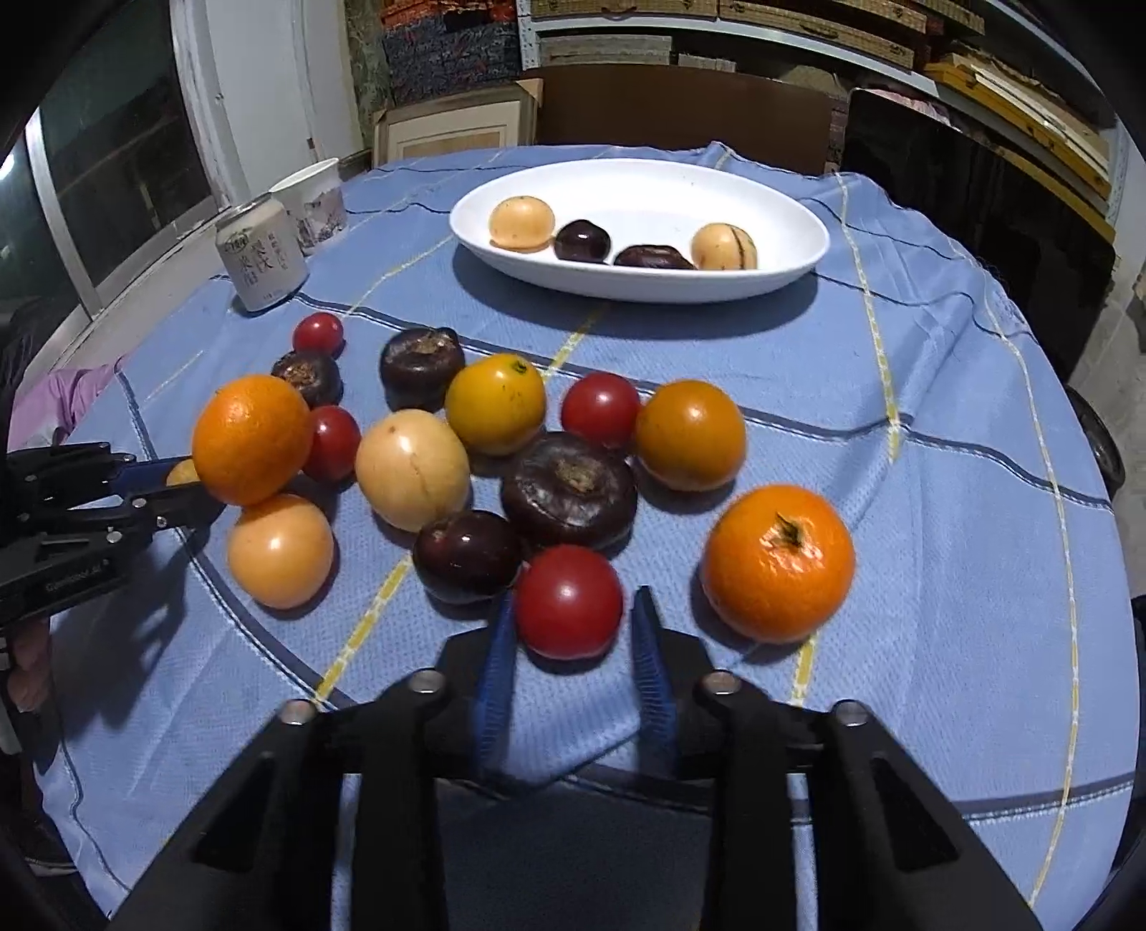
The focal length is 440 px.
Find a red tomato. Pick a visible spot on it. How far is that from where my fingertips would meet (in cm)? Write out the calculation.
Where the fingertips would meet: at (579, 609), depth: about 12.9 cm
Red tomato: at (571, 599), depth: about 10.6 cm
Ahead = object depth - fingertip depth = 10.6 - 12.9 = -2.3 cm
Right of the fingertips: about -0.2 cm
Down from the fingertips: about -0.9 cm
Distance = sqrt(ahead^2 + right^2 + down^2) = sqrt((-2.3)^2 + (-0.2)^2 + (-0.9)^2) = 2.5 cm
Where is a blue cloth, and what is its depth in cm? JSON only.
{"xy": [893, 386], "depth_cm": 16.6}
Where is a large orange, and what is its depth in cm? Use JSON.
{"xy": [778, 567], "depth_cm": 9.9}
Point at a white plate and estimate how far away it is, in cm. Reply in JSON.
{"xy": [642, 202], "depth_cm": 31.6}
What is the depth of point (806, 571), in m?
0.10
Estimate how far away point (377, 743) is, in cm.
5.7
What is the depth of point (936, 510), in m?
0.14
